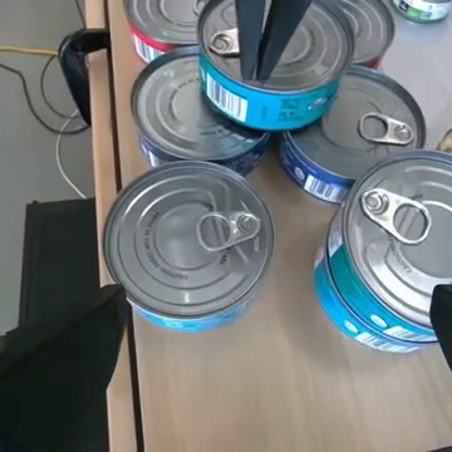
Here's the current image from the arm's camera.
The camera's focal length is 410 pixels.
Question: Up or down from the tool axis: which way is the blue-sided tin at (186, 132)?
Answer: up

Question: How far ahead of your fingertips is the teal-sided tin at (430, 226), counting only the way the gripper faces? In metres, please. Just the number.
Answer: 0.071

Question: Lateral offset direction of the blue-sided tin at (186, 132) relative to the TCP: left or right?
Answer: left

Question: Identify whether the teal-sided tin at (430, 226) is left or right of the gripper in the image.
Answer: right

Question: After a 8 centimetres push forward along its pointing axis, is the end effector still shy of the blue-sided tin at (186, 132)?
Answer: Yes

